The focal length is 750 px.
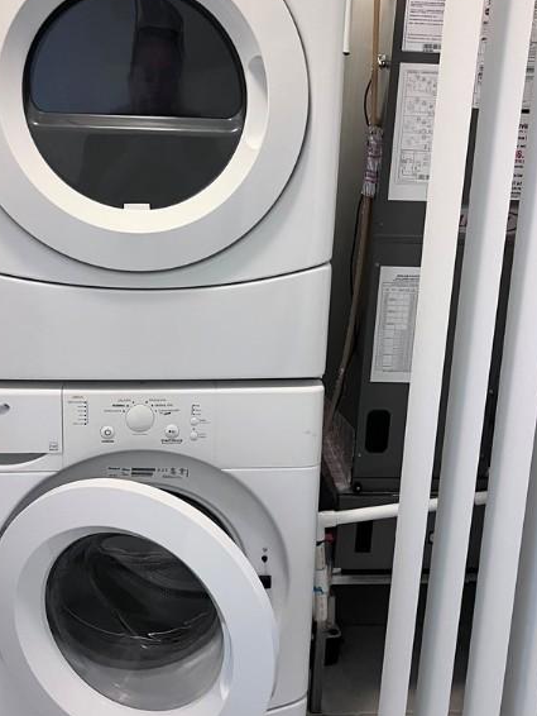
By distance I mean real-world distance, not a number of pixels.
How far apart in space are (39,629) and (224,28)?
93 centimetres

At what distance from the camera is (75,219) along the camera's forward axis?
103 cm

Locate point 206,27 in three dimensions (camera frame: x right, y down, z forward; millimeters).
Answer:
(-86, -461, 1033)

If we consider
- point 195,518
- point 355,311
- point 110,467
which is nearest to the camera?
point 195,518

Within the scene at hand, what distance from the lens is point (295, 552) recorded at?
1.24 meters

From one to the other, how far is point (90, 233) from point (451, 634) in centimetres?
80

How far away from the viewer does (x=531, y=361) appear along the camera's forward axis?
41.9 inches

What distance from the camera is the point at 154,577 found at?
52.1 inches

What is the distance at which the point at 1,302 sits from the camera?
3.57ft

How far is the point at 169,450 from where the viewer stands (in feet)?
3.84

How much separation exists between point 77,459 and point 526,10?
88 cm

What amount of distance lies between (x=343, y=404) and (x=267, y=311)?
1.73 feet

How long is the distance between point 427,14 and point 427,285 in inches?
19.9

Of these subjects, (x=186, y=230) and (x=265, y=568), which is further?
(x=265, y=568)

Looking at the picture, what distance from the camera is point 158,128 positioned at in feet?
3.43

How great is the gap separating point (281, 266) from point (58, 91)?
15.7 inches

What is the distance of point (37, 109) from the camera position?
1.04 m

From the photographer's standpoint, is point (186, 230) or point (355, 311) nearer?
point (186, 230)

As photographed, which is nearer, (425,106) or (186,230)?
(186,230)

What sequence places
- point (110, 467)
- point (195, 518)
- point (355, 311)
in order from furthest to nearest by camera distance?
point (355, 311) > point (110, 467) > point (195, 518)

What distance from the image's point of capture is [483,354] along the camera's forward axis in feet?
3.47

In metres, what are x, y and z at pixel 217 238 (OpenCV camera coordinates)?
(-0.07, -0.17, 1.07)

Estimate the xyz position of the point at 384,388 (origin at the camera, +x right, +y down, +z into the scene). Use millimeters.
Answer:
(214, 57, 1404)
